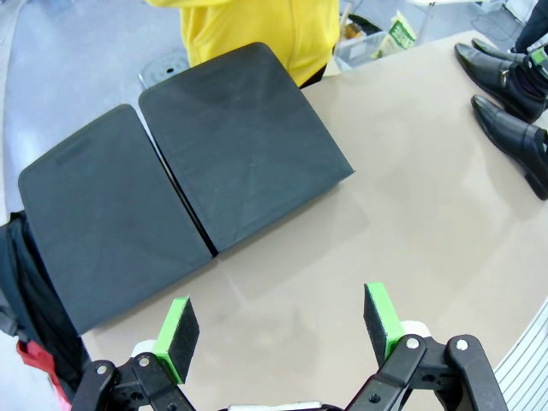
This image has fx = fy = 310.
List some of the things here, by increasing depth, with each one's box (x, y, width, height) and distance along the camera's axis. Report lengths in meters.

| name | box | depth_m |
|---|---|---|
| black cloth | [19, 104, 193, 230] | 0.360 |
| black cloth | [139, 43, 215, 210] | 0.404 |
| black leather shoe | [471, 95, 77, 105] | 0.453 |
| black leather shoe | [471, 38, 58, 26] | 0.518 |
| black leather shoe | [455, 44, 91, 78] | 0.529 |
| black cloth | [0, 211, 89, 188] | 0.603 |
| red cloth | [16, 341, 54, 64] | 0.641 |
| green and white bag | [372, 11, 45, 48] | 1.534 |
| clear plastic bin | [335, 32, 52, 39] | 1.713 |

